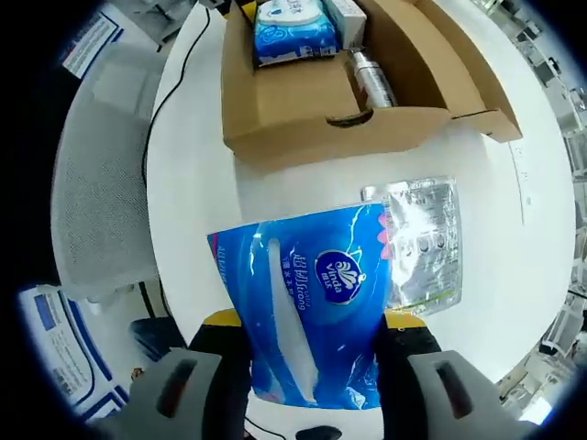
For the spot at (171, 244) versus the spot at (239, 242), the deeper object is the spot at (171, 244).
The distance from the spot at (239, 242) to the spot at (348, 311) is 5.3 cm.
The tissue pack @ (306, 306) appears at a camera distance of 7.3 cm.
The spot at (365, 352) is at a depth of 7.3 cm.
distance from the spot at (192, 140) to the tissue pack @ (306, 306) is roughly 22.8 cm
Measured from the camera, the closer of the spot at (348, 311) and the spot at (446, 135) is the spot at (348, 311).
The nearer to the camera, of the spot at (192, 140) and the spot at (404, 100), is the spot at (404, 100).
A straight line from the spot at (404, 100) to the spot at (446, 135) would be 8.4 cm long.
